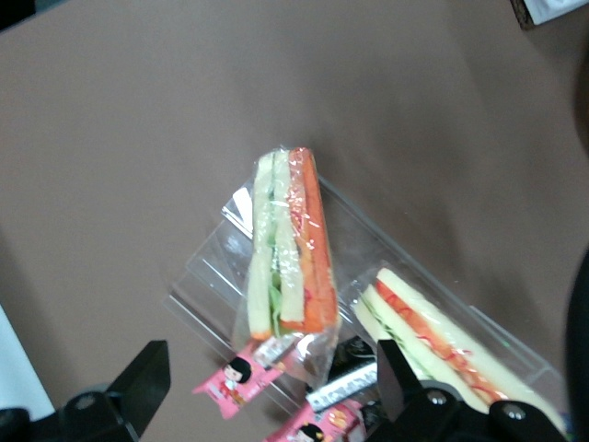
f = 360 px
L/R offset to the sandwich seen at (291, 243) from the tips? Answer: Right 5 millimetres
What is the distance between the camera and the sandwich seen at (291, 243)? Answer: ~221 millimetres
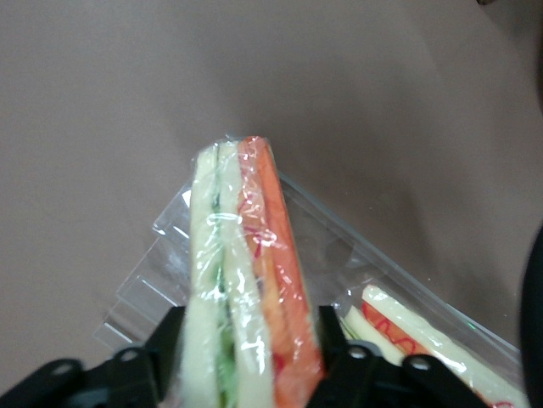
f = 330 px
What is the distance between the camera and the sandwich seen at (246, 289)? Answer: ~131 millimetres
